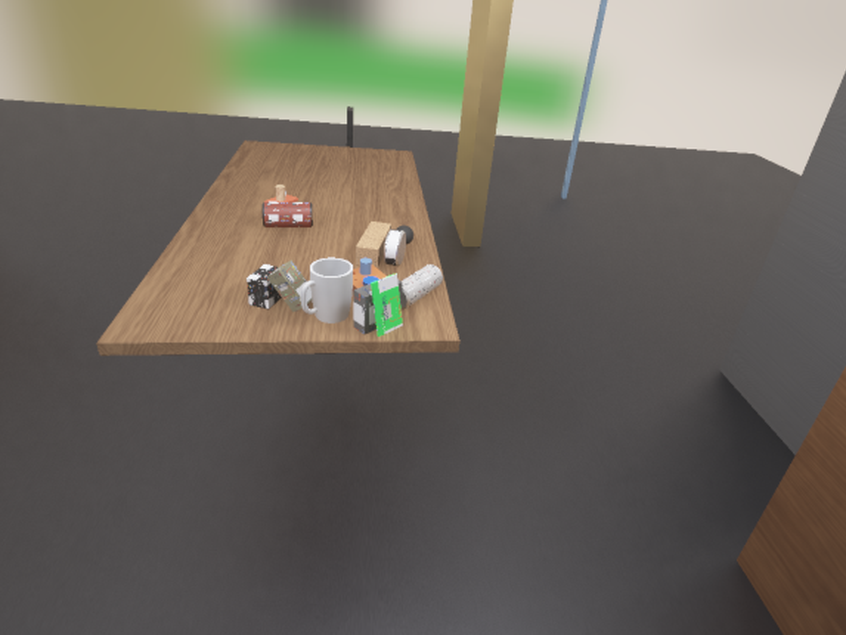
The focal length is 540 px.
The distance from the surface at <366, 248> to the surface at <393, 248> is 2.6 inches.
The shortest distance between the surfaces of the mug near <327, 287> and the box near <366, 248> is 7.1 inches.
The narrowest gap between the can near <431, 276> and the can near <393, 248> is 2.9 inches.
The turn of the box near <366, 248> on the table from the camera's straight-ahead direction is 6°.
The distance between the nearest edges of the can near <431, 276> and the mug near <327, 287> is 3.2 inches.
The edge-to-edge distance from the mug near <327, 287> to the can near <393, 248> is 7.1 inches.
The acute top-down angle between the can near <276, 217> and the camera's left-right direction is 11°.
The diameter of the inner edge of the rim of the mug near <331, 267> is 2.8 inches.
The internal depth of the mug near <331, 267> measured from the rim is 4.1 inches.
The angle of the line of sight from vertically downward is 57°.
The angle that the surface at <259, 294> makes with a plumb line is 0°.
